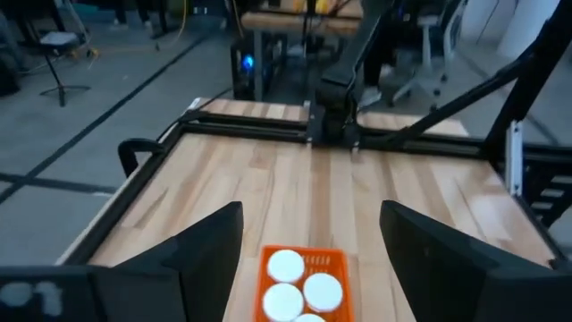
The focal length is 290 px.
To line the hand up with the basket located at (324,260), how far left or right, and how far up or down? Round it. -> Right by 4 cm; down by 21 cm
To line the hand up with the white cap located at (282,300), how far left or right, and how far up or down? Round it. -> Left by 2 cm; down by 20 cm
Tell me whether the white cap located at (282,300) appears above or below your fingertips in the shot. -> Below
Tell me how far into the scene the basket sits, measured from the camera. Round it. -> 40 cm
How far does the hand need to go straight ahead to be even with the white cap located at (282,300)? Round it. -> 15 cm
